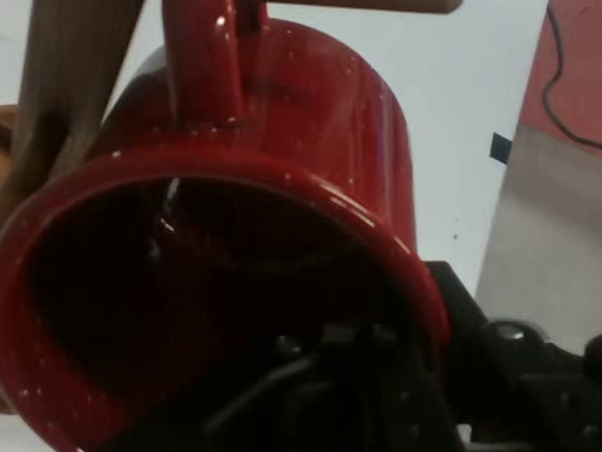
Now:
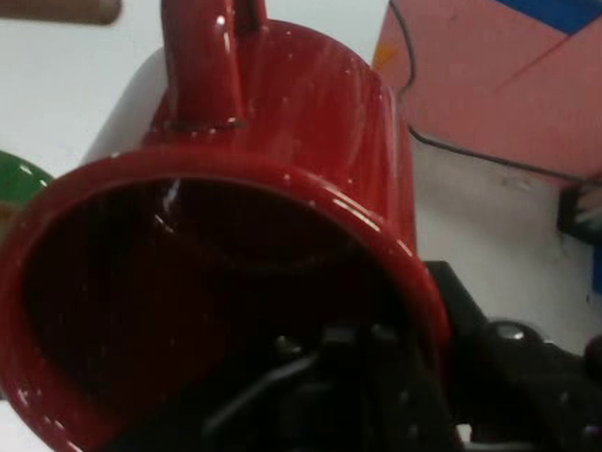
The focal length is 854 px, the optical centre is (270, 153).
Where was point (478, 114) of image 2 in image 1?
[600, 112]
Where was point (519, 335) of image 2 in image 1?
on the gripper
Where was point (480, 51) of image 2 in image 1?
out of view
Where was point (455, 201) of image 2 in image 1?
[572, 204]
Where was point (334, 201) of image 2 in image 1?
moved
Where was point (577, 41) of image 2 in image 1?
out of view
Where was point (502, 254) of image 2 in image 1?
out of view
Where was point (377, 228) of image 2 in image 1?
moved
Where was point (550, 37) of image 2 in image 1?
out of view
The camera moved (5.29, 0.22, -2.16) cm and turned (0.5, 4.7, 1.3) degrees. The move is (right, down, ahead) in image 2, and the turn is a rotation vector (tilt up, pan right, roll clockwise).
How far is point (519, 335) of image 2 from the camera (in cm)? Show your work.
Same point in image 1: it moves with the camera, so can't triangulate
Depth by eye ~ 14.0 cm
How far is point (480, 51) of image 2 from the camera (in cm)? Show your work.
Same point in image 1: out of view, so can't triangulate
Depth by eye ~ 109.5 cm
